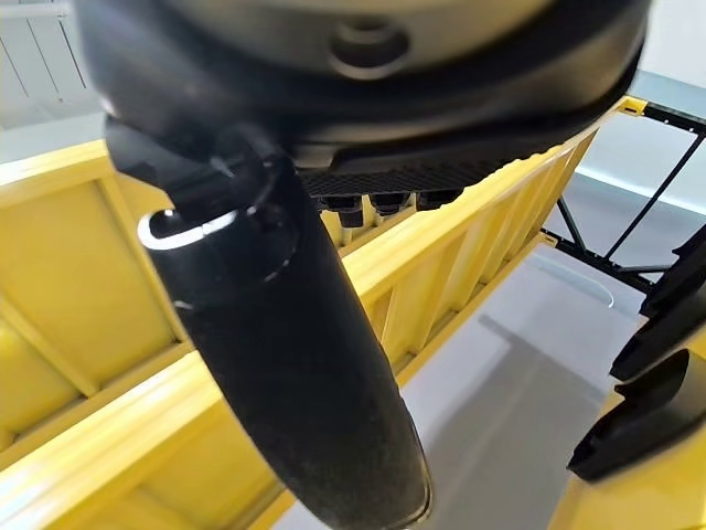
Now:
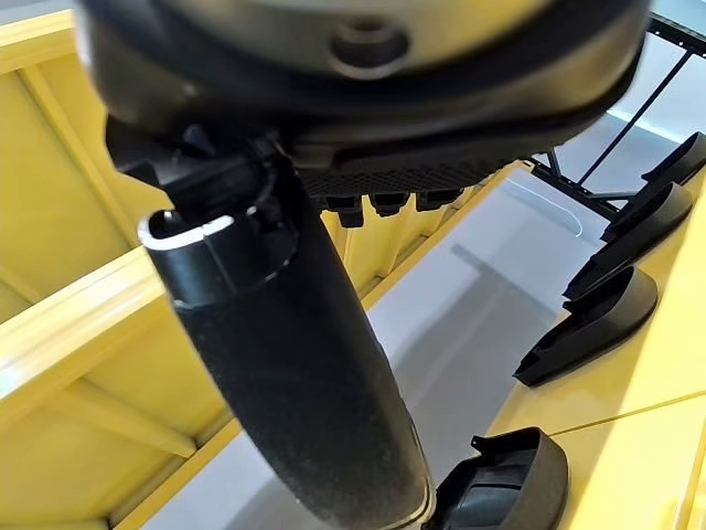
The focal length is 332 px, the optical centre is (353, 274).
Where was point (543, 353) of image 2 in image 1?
[600, 445]
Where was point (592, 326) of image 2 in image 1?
[654, 416]
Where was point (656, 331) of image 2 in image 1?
out of view
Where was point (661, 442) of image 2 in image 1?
out of view
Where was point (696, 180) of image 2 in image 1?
out of view
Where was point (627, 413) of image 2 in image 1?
out of view
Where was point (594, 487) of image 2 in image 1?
out of view
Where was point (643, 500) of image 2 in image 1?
out of view
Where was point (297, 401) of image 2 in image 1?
on the gripper
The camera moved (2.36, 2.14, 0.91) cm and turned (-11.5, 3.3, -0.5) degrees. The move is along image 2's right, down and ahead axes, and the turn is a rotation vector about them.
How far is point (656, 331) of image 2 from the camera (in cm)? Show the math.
Match in image 1: out of view, so can't triangulate
Depth by eye ≈ 35.1 cm
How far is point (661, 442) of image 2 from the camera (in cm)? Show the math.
Match in image 1: out of view, so can't triangulate
Depth by eye ≈ 24.2 cm
